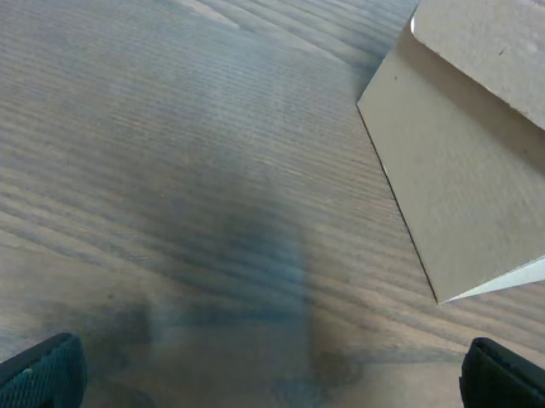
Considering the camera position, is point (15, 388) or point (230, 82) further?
point (230, 82)

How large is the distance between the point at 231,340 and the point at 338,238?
0.077m

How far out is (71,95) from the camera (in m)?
0.217

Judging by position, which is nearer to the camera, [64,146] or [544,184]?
[544,184]

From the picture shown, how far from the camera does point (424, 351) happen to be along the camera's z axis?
7.71 inches

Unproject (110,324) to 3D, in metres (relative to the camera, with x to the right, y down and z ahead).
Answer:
(-0.067, 0.050, 0.168)

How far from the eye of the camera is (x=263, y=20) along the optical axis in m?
0.285

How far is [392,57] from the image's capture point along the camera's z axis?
22.5cm

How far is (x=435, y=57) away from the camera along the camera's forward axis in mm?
195

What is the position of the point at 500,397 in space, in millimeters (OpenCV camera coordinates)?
(45, 38, 79)

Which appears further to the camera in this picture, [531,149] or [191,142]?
[191,142]

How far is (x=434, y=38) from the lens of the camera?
0.611ft

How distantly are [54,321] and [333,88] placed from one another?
0.207m

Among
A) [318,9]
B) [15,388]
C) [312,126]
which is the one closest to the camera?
[15,388]

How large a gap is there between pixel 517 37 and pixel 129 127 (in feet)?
0.588

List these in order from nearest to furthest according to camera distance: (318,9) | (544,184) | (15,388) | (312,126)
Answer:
(15,388) < (544,184) < (312,126) < (318,9)

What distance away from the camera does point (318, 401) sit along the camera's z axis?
0.568 ft

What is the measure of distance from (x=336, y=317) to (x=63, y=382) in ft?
0.432

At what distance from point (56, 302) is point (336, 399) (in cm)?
12.5

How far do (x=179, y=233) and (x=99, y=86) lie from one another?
9.8 cm

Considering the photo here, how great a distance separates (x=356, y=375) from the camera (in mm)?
182

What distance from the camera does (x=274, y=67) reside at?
0.266 m

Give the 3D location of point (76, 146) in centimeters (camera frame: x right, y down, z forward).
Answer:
(-9.8, -2.9, 20.3)
